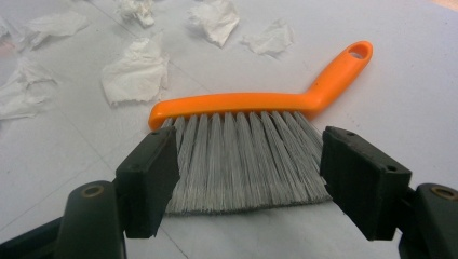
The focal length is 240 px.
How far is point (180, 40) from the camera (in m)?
0.22
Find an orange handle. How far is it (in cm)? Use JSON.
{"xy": [309, 103], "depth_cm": 16.4}
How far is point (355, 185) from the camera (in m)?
0.08
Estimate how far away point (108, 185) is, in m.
0.07
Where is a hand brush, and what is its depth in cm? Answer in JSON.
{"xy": [250, 145], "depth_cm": 14.6}
